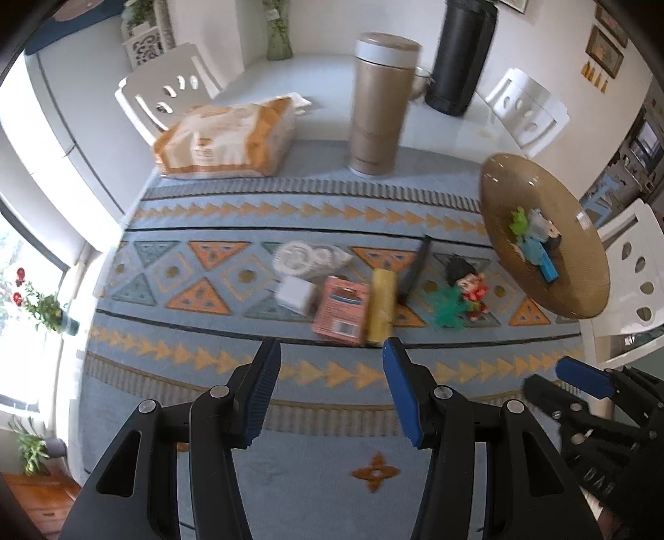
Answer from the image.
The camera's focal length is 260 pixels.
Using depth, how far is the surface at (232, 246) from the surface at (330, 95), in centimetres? approximately 43.4 cm
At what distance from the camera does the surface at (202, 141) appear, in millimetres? approximately 278 mm
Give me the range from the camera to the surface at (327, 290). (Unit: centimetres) approximately 23.8 cm
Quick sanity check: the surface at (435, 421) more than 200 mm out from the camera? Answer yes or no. no
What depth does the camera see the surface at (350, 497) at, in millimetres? approximately 168 mm
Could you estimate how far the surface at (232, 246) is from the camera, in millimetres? approximately 281 mm
